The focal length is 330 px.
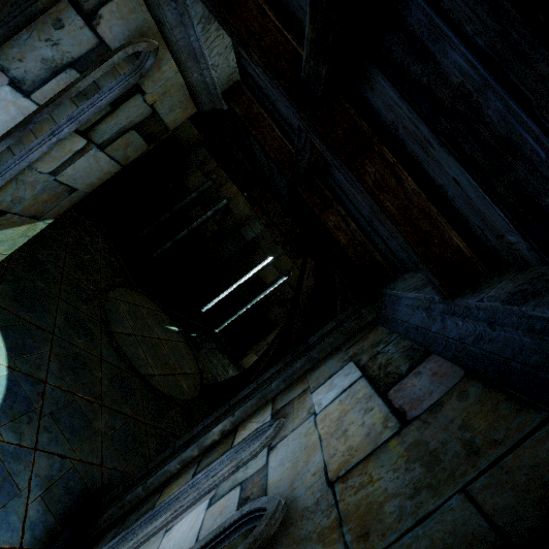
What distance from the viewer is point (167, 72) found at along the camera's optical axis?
317 cm

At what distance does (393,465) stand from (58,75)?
3.39 meters

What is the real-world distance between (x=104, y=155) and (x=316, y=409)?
343cm

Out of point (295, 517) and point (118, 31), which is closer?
point (295, 517)

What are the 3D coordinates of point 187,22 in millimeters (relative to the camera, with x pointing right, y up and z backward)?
(-741, 2151, -2667)

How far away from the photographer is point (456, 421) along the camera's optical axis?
1408 millimetres

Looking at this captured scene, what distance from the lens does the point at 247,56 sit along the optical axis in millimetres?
2171

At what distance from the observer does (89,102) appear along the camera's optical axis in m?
2.88

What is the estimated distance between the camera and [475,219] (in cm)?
180

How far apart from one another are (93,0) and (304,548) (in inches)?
133

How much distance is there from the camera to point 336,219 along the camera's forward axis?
3.66 meters

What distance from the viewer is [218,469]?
278 cm

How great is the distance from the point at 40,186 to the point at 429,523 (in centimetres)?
413

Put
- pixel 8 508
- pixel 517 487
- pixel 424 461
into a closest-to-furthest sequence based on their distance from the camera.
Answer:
pixel 517 487 < pixel 424 461 < pixel 8 508

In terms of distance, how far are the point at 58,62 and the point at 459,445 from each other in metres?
3.42

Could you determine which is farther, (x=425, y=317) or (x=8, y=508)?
(x=8, y=508)

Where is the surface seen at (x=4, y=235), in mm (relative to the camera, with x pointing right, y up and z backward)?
(-3101, 457, -3732)

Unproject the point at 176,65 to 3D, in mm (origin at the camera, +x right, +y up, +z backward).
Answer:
(-976, 2100, -3166)

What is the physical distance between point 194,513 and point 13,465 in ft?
7.95

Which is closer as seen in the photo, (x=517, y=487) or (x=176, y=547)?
(x=517, y=487)

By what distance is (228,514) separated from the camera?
204 centimetres

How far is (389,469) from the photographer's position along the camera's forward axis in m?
1.44

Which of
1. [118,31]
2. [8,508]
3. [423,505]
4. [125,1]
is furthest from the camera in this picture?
[8,508]
